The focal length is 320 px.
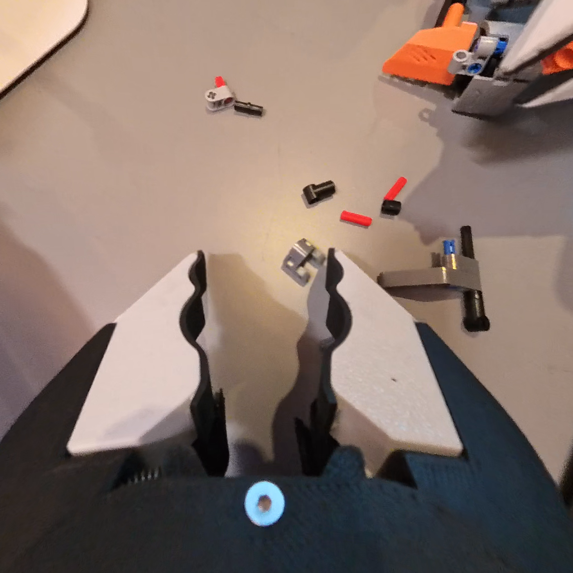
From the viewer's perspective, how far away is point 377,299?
0.103 metres

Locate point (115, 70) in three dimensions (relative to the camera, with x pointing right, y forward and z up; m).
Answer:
(-0.100, 0.175, 0.124)

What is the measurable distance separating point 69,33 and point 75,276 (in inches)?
5.66

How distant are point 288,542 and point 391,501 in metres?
0.017

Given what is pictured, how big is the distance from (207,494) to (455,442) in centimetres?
4.8

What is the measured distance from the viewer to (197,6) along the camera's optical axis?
0.188 meters

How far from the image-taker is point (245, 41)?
0.186 metres

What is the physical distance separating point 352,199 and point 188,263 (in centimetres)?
9.9

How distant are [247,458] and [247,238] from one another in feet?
0.347

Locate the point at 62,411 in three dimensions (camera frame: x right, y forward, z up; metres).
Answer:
(-0.048, 0.064, -0.026)

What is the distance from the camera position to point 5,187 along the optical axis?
0.156 meters

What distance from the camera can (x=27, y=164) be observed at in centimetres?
16.0

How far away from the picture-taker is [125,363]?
0.076 metres

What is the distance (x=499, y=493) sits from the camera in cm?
5.7

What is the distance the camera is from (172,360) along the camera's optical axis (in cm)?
7.7

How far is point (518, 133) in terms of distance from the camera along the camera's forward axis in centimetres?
19.0

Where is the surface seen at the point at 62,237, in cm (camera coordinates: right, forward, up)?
(-11.6, 15.4, 2.5)
